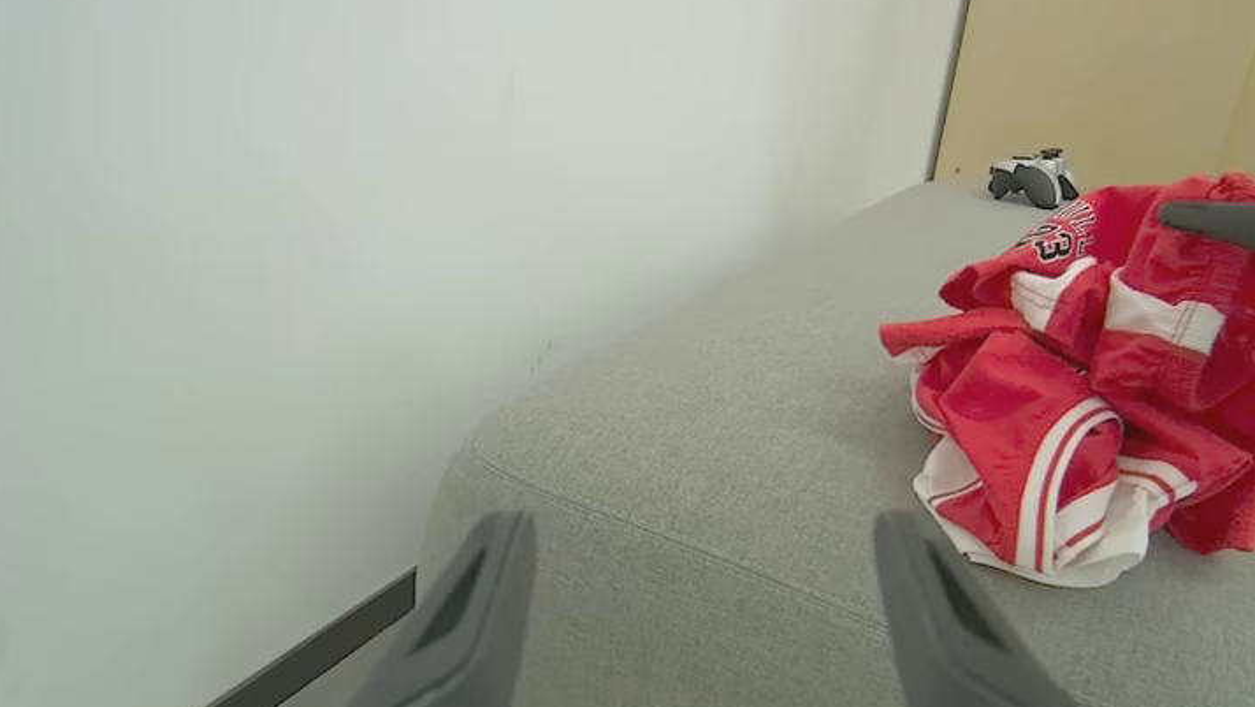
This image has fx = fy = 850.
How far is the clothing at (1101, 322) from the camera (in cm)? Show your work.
Real span ~ 19.2 cm
Endpoints: (1073, 202), (1150, 531)
Span in the image = sqrt((1150 - 1073)**2 + (531 - 202)**2) = 338 px
Distance = focal length * real span / span in the image = 850 * 19.2 / 338 = 48.3 cm
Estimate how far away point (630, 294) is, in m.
1.155
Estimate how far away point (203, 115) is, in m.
0.599
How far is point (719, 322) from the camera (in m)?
0.722
